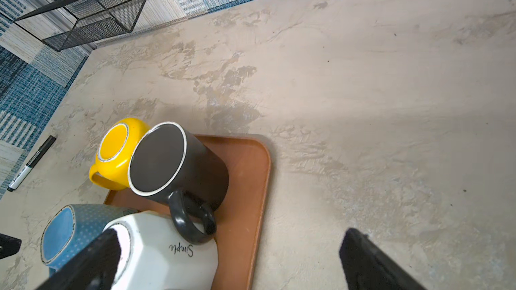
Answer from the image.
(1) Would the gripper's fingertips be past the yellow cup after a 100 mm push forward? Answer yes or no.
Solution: no
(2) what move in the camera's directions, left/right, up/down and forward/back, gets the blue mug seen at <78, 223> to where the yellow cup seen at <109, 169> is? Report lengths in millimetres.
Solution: right 18, then up 46, then forward 31
